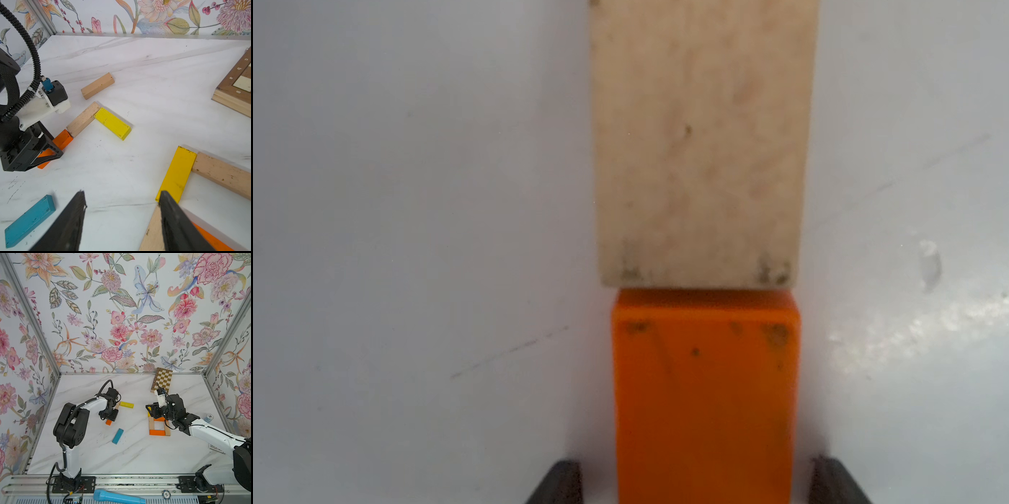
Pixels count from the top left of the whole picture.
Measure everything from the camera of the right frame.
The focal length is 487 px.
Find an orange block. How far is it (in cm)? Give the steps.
Pixel: (703, 454)
Edge pixels: (617, 474), (791, 474)
Size in pixels = 791 - 617 = 174 px
Physical size ~ 2.8 cm
Depth = focal length * physical size / size in pixels = 487 * 2.8 / 174 = 7.8 cm
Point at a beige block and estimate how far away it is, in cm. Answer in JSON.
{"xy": [700, 42], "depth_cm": 6.1}
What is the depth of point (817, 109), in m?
0.076
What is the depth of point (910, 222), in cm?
8.1
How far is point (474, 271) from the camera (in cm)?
8.4
